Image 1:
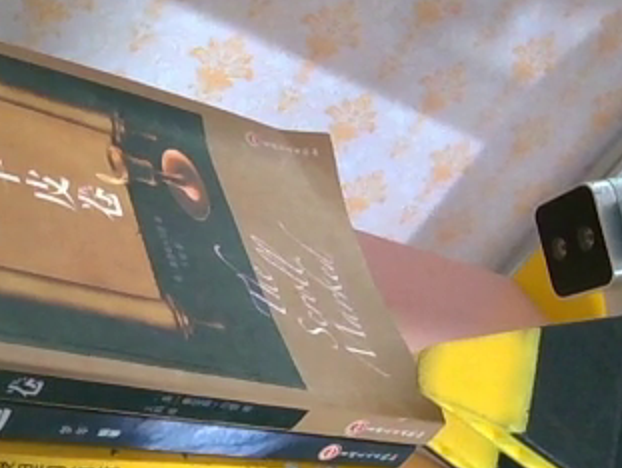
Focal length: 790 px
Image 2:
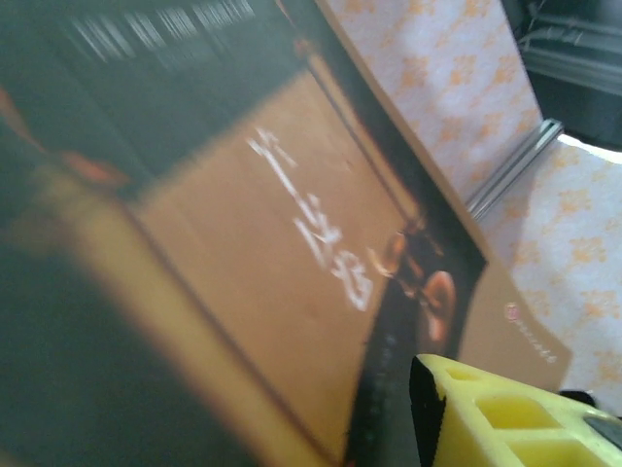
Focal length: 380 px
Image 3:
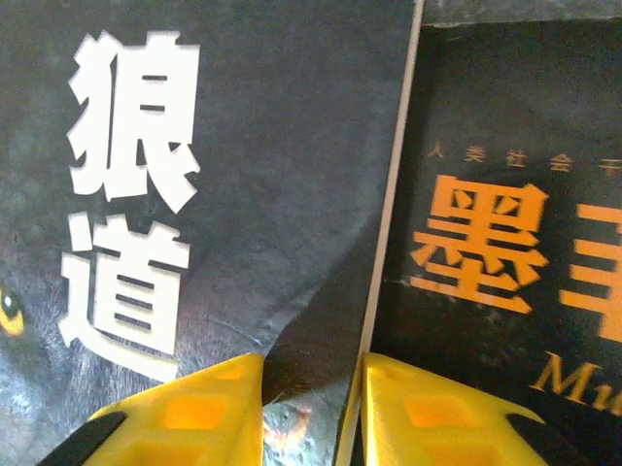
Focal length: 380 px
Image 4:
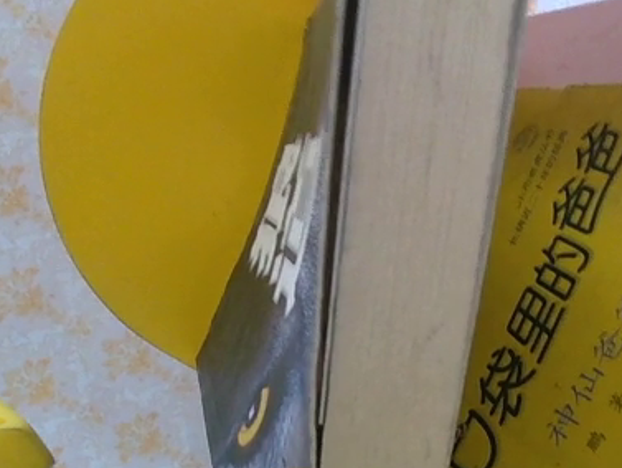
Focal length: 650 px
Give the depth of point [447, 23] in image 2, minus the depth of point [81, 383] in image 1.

33.0 centimeters.

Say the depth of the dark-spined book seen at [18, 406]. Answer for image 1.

18.3 centimeters.

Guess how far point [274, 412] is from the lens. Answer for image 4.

16.5 centimeters.

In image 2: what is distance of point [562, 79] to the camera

291.6 centimeters.

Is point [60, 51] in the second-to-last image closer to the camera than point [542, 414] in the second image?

No.

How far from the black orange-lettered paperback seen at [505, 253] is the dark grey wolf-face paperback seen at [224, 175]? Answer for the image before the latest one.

6.8 centimeters.

